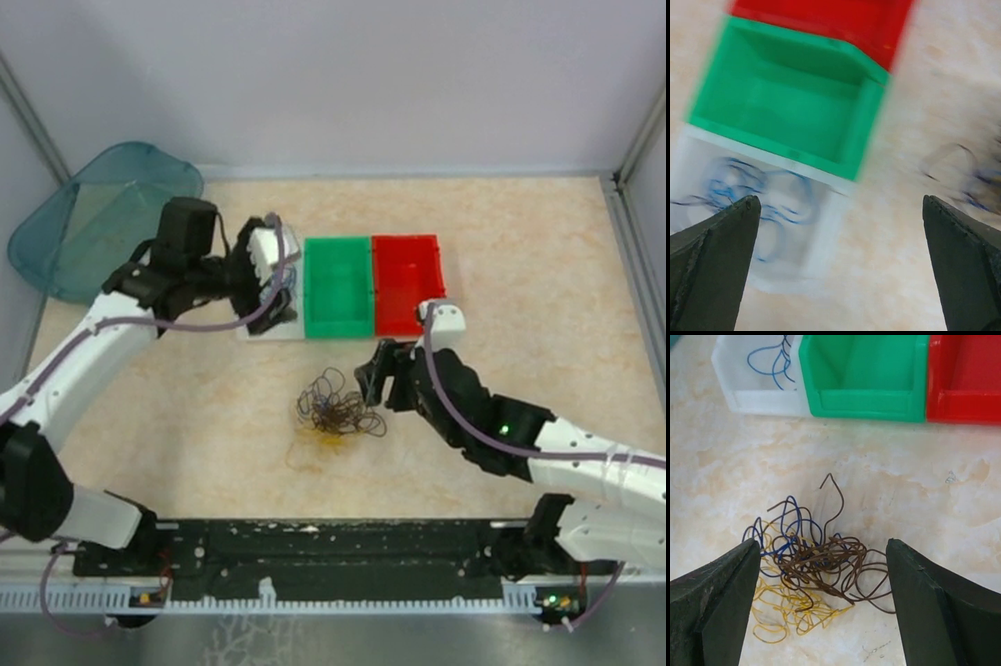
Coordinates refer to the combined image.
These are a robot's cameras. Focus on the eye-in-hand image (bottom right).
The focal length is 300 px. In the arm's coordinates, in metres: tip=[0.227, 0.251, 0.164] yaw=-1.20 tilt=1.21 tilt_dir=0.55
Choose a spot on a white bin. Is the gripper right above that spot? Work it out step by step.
White bin: at (767, 400)
Where the gripper would land: (895, 568)
Error right in the picture ≈ -0.122 m
Error up in the picture ≈ 0.188 m
Picture right, in the arm's axes = (cos(yaw), sin(yaw)) = (cos(-1.20), sin(-1.20)) = (0.362, -0.932)
Picture up, in the arm's axes = (-sin(yaw), cos(yaw)) = (0.932, 0.362)
Move = error right × picture right + error up × picture up = -0.122 × (0.362, -0.932) + 0.188 × (0.932, 0.362) = (0.131, 0.182) m
Goal = tip + move = (0.227, 0.251) + (0.131, 0.182) = (0.358, 0.433) m
Distance to move = √(0.131² + 0.182²) = 0.224 m
Lined up (within 0.02 m)? 0.224 ≥ 0.02, so no
